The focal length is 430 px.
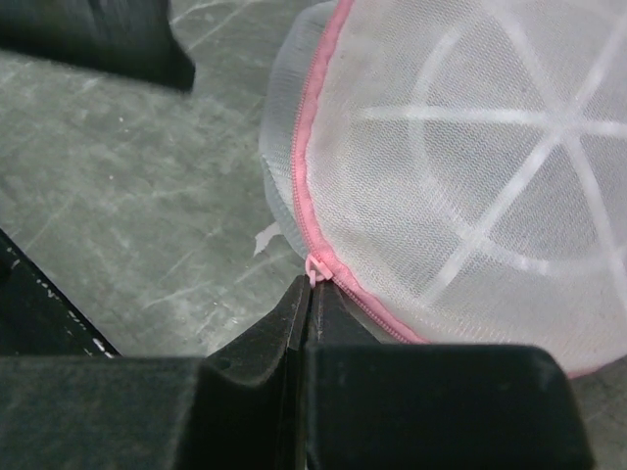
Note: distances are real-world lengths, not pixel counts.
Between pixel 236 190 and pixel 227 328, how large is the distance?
8.7 centimetres

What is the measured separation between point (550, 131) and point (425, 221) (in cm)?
4.7

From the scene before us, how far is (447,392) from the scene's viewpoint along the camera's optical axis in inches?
1.23

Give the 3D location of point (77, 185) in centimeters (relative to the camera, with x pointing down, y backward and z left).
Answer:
(-3.6, -31.2, 16.9)

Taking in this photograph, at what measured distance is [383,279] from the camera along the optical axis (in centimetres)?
13.2

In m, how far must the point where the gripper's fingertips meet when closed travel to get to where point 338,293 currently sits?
0.025

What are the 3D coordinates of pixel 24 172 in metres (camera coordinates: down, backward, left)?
(-0.047, -0.327, 0.217)

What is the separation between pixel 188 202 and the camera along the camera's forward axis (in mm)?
285

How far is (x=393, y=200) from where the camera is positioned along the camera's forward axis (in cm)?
13.2

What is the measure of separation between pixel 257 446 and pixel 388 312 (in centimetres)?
8.3

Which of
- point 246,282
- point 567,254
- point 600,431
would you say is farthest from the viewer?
point 246,282

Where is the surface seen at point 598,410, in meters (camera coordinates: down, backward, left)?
(0.087, -0.202, -0.140)

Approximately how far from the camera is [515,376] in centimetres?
3.2

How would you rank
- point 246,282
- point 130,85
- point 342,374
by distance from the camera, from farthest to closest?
point 130,85 > point 246,282 > point 342,374

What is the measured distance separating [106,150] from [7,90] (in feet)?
0.389

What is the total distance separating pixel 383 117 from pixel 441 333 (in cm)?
7.1

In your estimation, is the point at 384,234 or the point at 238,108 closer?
the point at 384,234

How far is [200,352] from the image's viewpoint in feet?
0.855

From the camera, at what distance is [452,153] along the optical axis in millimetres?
130

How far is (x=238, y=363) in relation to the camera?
0.075 meters

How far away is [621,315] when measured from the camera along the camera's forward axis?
13.1cm

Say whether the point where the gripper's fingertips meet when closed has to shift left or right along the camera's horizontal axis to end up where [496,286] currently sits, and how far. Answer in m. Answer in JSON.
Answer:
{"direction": "right", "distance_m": 0.055}

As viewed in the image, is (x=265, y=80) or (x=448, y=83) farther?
(x=265, y=80)

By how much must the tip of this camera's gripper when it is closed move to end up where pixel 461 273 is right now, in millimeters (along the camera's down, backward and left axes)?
(-6, 22, -44)

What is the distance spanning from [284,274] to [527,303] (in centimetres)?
15.4

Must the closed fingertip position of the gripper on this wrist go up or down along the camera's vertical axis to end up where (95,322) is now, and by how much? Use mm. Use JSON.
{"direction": "down", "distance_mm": 39}
